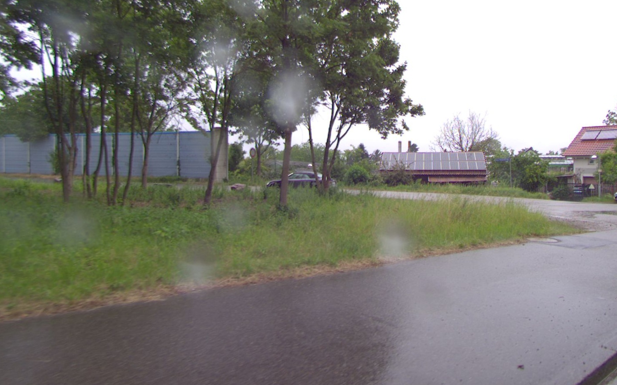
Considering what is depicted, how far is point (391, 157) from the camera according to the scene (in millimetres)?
43615

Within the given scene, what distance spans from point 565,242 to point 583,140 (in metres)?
41.5

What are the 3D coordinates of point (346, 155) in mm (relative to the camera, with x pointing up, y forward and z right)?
(3473, 42312, 3724)

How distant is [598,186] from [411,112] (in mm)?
23134

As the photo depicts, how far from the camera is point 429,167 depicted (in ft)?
135

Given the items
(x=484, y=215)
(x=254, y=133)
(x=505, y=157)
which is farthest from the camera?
(x=254, y=133)

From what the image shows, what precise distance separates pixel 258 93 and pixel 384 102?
2370cm

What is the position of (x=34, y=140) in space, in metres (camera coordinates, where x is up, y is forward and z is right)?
(5.13, 47.12, -27.95)

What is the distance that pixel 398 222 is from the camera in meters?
9.48

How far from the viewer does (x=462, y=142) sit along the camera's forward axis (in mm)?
46537

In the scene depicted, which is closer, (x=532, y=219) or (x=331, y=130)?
(x=532, y=219)

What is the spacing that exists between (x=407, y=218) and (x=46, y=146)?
158 ft

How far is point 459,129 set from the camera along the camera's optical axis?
46.9 m

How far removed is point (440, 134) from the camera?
155ft

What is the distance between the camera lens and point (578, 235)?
10402mm

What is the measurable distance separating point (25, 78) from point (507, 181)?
2975 cm

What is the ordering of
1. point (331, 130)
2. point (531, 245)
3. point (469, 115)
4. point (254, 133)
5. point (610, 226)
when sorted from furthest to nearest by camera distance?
point (469, 115) > point (254, 133) > point (331, 130) > point (610, 226) > point (531, 245)

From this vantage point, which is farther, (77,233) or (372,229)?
(372,229)

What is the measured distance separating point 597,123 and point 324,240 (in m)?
48.2

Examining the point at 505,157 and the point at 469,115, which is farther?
the point at 469,115

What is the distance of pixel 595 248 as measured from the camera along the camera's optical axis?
8205mm

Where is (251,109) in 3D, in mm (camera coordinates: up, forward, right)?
(6566, 36235, -4647)

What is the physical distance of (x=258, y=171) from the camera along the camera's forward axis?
3866 cm
